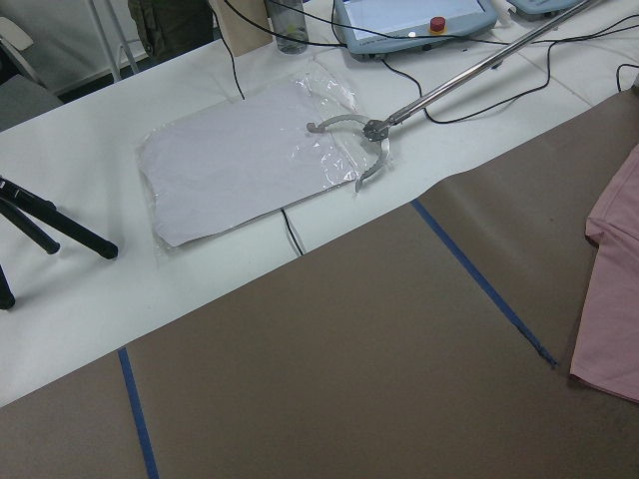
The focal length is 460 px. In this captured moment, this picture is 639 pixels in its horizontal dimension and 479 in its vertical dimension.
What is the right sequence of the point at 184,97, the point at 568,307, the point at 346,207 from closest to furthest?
the point at 568,307 → the point at 346,207 → the point at 184,97

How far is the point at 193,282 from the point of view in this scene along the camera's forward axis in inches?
27.75

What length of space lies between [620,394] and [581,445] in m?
0.07

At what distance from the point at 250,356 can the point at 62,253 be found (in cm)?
44.4

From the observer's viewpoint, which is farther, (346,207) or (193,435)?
(346,207)

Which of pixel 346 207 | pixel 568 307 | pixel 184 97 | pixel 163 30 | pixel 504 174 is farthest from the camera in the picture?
pixel 163 30

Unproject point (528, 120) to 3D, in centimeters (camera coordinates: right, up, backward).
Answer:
(35.8, 20.9, -79.6)

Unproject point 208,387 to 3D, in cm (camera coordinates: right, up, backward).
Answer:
(-12.2, -15.9, -50.6)

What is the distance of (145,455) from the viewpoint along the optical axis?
1.564 feet

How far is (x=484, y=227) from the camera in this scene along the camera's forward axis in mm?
568

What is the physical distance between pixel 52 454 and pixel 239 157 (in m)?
0.53

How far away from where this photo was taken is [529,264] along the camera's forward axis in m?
0.53

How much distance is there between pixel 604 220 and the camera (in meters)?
0.55

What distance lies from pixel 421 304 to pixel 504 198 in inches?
7.25

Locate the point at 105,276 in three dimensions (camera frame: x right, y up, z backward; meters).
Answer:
(-0.339, -0.055, -0.733)

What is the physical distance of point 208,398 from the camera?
500 millimetres

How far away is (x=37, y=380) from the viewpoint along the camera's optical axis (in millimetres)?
649

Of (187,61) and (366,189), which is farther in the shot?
(187,61)

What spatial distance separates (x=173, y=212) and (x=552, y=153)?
582 mm

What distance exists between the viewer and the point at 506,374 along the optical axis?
0.47 m

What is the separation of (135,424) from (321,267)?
26.8 centimetres

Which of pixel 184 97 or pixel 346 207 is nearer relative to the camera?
pixel 346 207

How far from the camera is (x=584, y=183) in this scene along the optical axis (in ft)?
1.91
